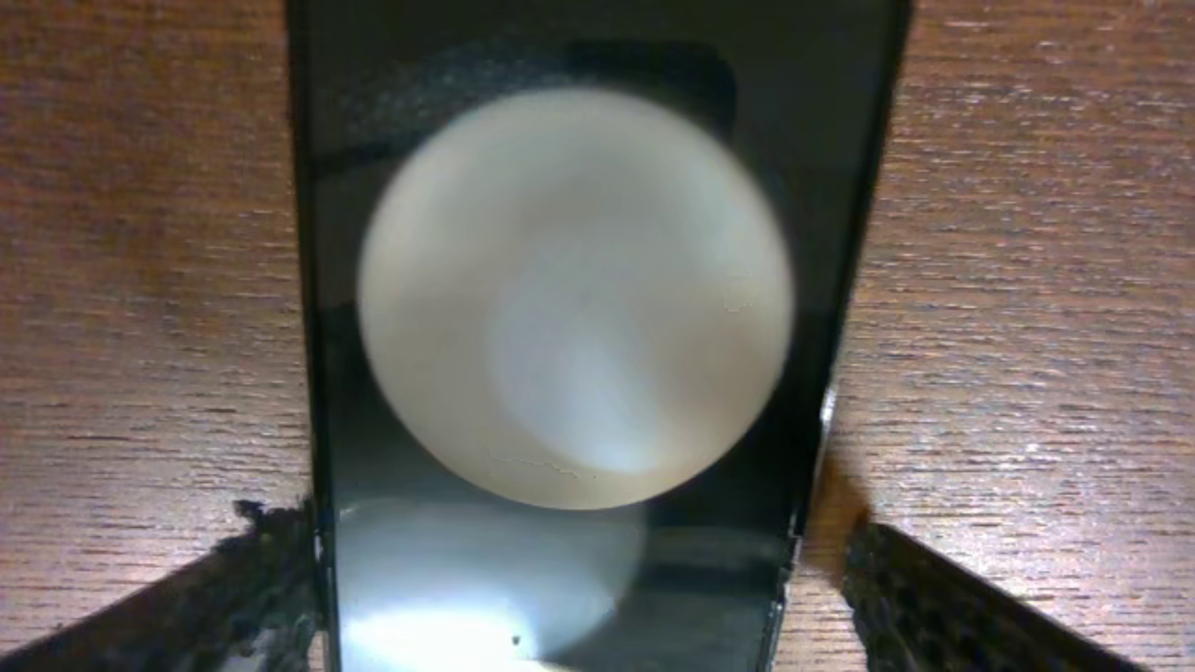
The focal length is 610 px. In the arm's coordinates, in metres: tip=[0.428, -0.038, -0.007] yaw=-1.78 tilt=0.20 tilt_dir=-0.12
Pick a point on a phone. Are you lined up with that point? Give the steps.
Phone: at (482, 581)
Going straight down, the gripper lands at: (592, 549)
Offset right in the picture ≈ -0.018 m
Offset up in the picture ≈ -0.006 m
Picture right, in the arm's axes = (cos(yaw), sin(yaw)) = (cos(-1.78), sin(-1.78)) = (-0.208, -0.978)
Picture up, in the arm's axes = (-sin(yaw), cos(yaw)) = (0.978, -0.208)
Move = offset right * picture right + offset up * picture up = -0.018 * (-0.208, -0.978) + (-0.006) * (0.978, -0.208) = (-0.002, 0.019) m
New position = tip + move = (0.428, -0.038) + (-0.002, 0.019) = (0.426, -0.019) m
Length of the move = sqrt((-0.002)^2 + 0.019^2) = 0.019 m
Lined up (within 0.02 m)? 0.019 < 0.02, so yes
